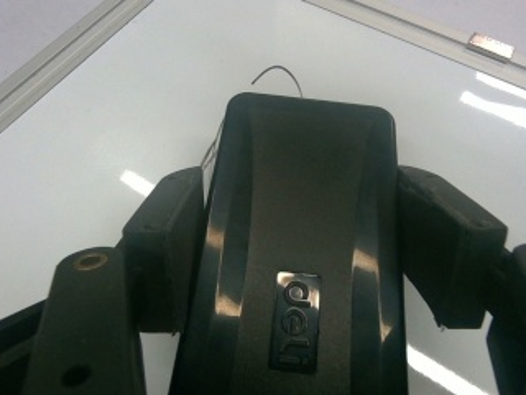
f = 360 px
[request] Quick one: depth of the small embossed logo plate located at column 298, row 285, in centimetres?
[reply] 7.7 centimetres
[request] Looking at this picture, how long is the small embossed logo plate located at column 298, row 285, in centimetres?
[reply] 1.9 centimetres
